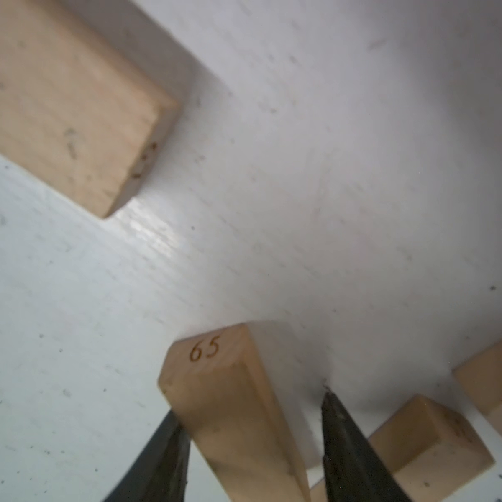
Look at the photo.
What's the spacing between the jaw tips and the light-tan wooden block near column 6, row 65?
Roughly 10.1 cm.
